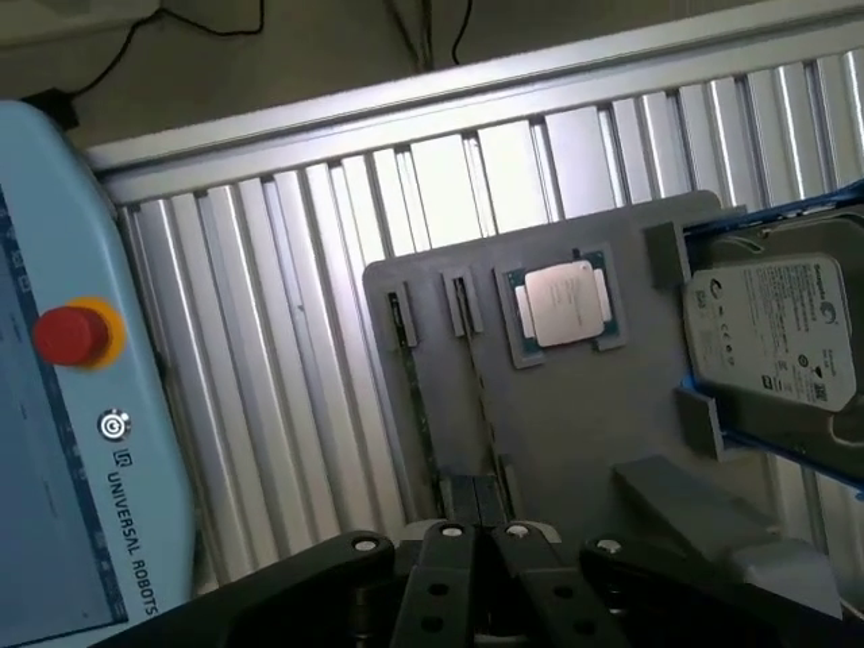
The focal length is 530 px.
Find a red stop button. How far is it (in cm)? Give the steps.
Location: (70, 334)
Opposite edges: (72, 307), (72, 366)
Apparent size = 366 − 307 = 59 px
Physical size ≈ 2.8 cm
Distance from the camera = focal length × physical size / apparent size = 530 × 2.8 / 59 = 25.2 cm
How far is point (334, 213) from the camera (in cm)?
30.9
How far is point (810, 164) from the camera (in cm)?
30.5
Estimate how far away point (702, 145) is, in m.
0.305
